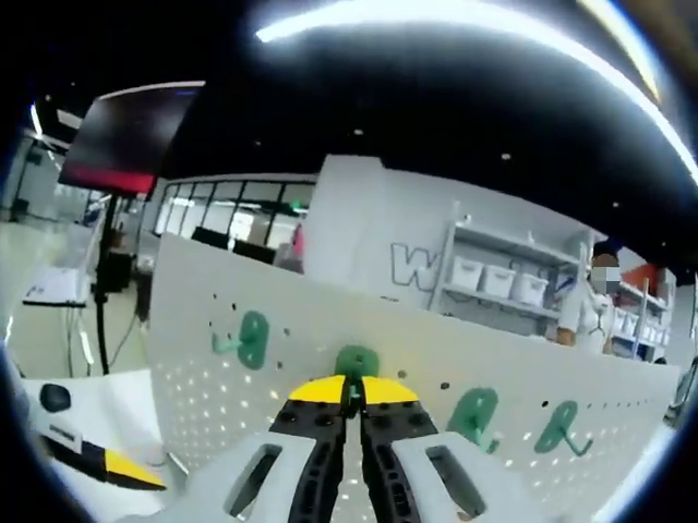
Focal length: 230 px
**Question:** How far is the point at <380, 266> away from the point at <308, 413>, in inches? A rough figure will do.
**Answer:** The actual distance between the point at <380, 266> and the point at <308, 413> is close to 102 inches.

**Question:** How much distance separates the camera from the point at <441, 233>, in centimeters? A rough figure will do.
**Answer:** The point at <441, 233> lies at roughly 248 centimeters from the camera.

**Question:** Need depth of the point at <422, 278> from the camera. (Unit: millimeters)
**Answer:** In this image, the depth of the point at <422, 278> is roughly 2500 millimeters.

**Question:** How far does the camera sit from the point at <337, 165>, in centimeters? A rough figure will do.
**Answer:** In camera coordinates, the point at <337, 165> has a depth of 287 centimeters.

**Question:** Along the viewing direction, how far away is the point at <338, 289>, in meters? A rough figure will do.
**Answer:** The point at <338, 289> appears at a camera distance of 0.14 meters.

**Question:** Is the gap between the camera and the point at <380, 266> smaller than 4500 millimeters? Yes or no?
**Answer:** Yes.

